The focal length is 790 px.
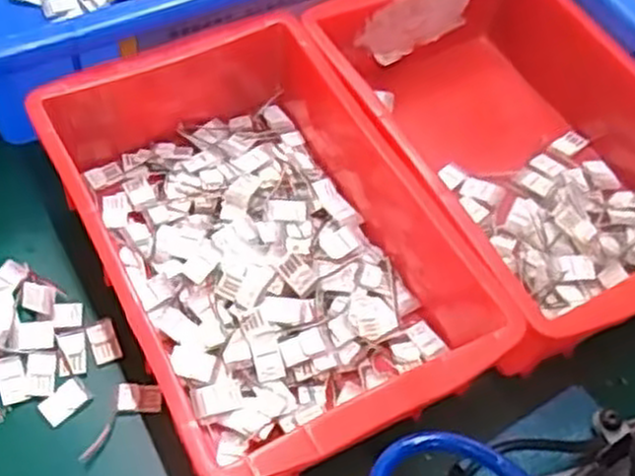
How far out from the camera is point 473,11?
43.8 cm

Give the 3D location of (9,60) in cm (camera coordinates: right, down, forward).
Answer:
(-12.6, -7.3, 31.6)

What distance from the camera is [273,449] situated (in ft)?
0.860

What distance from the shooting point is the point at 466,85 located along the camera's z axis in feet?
1.417

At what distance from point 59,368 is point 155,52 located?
0.144 m

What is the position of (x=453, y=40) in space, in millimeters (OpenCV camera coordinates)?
(74, -108, 436)

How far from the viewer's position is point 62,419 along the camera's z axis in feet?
1.029

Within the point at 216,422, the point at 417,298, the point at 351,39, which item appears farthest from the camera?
the point at 351,39

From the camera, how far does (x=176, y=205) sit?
362mm

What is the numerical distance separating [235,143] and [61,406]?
148 millimetres

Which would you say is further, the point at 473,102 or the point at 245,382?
the point at 473,102

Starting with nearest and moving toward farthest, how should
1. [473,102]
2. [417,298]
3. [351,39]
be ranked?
[417,298] < [351,39] < [473,102]

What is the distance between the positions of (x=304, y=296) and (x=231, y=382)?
0.163 ft

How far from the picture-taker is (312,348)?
32.3 centimetres

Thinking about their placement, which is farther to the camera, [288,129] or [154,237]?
[288,129]

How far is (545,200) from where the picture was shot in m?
0.384

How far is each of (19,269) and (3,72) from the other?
0.086 metres

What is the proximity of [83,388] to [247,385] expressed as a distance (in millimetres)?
69

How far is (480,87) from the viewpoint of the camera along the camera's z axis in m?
0.433

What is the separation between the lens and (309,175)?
377 mm

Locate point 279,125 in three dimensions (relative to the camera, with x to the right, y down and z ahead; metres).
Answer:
(-0.019, -0.056, 0.395)

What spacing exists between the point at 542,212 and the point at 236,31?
0.167 meters

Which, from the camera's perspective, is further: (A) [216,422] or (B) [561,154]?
(B) [561,154]
